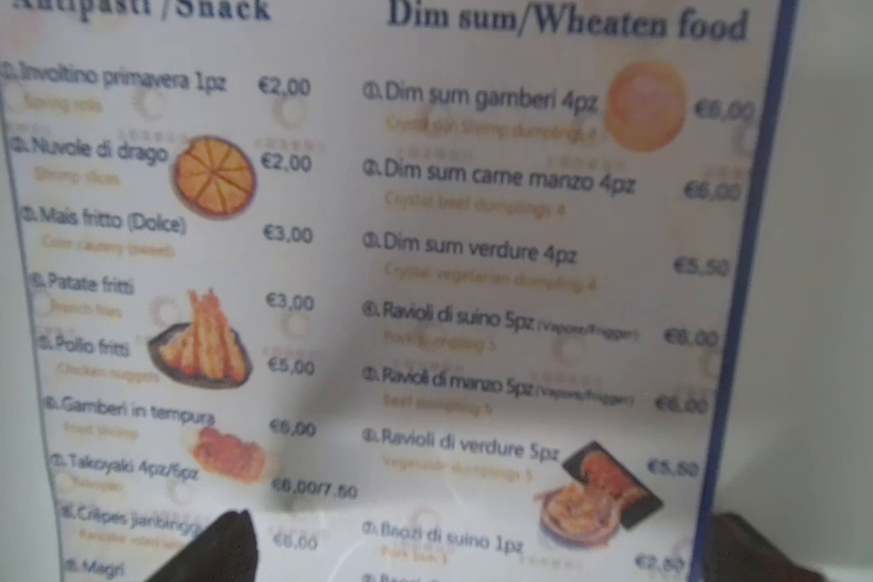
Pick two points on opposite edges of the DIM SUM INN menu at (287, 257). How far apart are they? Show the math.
Actual span ≈ 13.5 cm
Edges: (24, 257), (750, 257)
Span in pixels = 750 - 24 = 726 px
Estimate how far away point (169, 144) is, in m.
0.087
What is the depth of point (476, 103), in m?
0.080
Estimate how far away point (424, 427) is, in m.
0.093
